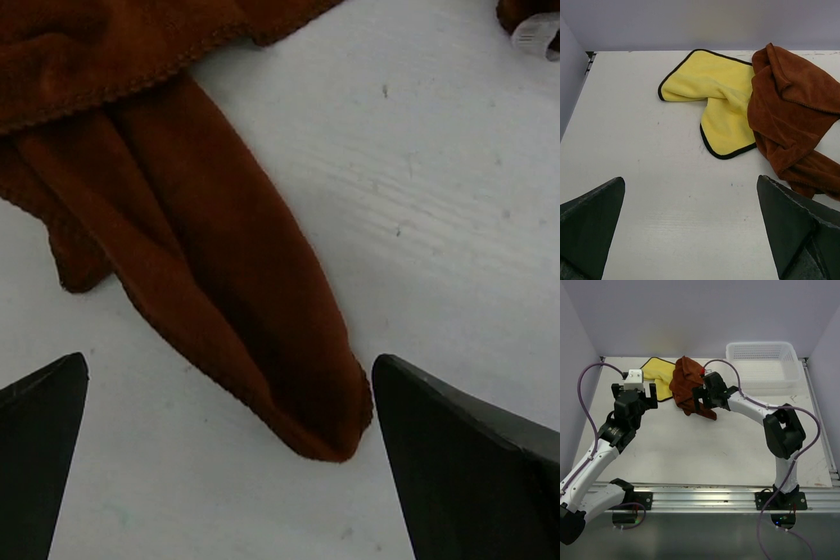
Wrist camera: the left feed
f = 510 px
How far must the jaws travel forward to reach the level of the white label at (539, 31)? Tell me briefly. Along the tool axis, the white label at (539, 31) sits beyond the tool tip by 3.6in.
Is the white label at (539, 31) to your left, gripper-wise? no
